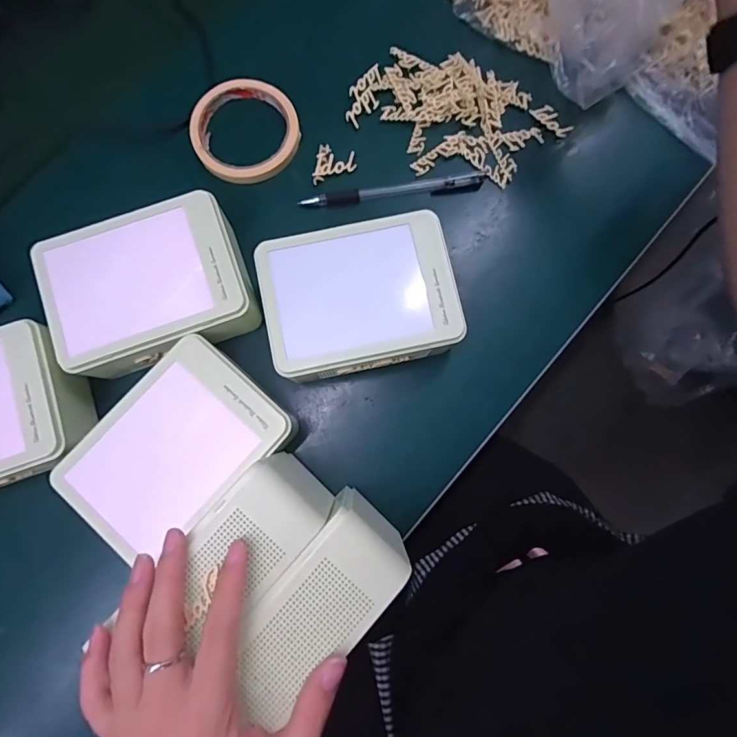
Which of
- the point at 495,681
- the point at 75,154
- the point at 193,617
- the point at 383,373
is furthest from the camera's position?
the point at 495,681

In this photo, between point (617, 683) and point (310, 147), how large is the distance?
572mm

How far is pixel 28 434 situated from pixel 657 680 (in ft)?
1.846

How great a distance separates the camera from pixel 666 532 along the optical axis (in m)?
0.427

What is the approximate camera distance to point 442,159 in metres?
0.388

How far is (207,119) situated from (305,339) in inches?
9.48

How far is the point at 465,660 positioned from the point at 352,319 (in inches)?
14.71

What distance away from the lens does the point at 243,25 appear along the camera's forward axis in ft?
1.364

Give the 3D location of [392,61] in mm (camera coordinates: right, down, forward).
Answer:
(22, -281, 398)

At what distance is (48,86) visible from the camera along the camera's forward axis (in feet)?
1.368

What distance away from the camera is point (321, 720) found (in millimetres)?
221

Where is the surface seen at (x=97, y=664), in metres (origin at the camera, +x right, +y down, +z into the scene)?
(-0.137, 0.149, 0.226)

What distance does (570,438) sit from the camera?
2.893 feet

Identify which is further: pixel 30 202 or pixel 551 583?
pixel 551 583

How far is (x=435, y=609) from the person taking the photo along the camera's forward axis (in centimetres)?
46.9

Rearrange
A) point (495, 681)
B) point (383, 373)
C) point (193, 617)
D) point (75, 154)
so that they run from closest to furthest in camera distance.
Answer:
point (193, 617) < point (383, 373) < point (75, 154) < point (495, 681)

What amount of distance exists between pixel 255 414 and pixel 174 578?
109mm

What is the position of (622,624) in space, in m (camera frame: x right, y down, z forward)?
(0.248, 0.249, 0.434)

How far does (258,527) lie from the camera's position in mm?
247

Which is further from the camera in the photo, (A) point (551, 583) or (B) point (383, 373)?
(A) point (551, 583)

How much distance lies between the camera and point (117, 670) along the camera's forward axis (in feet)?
0.721

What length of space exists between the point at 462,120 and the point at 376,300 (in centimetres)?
20.2
